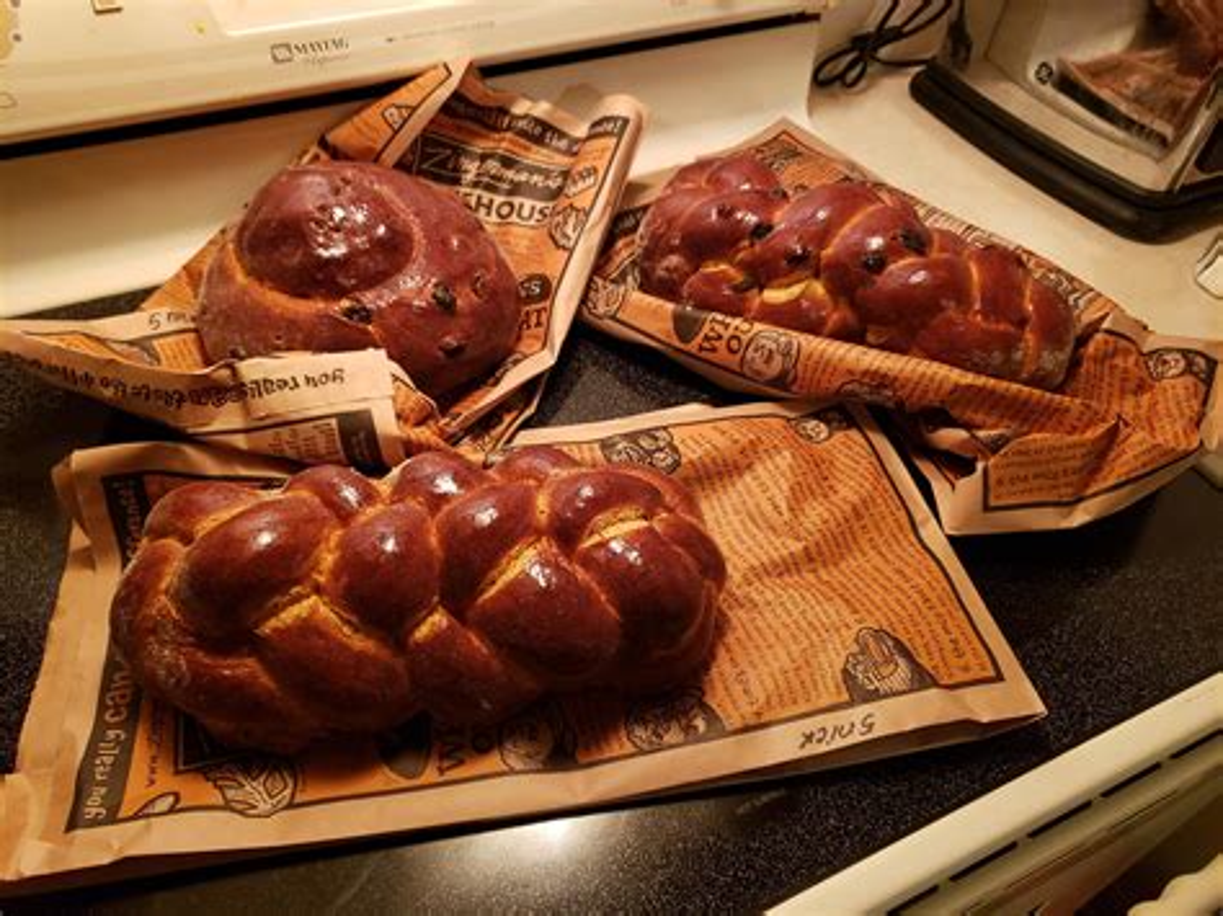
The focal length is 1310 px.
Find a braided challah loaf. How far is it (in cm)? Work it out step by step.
Position in the image: (416, 592)
Opposite edges: (112, 623), (721, 566)
Size in pixels = sqrt((721 - 112)**2 + (623 - 566)**2) = 612 px
Physical size ~ 28.0 cm
Depth = focal length * physical size / size in pixels = 1310 * 28.0 / 612 = 59.9 cm
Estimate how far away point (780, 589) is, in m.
0.691
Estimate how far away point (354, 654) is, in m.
0.590
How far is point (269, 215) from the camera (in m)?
0.740
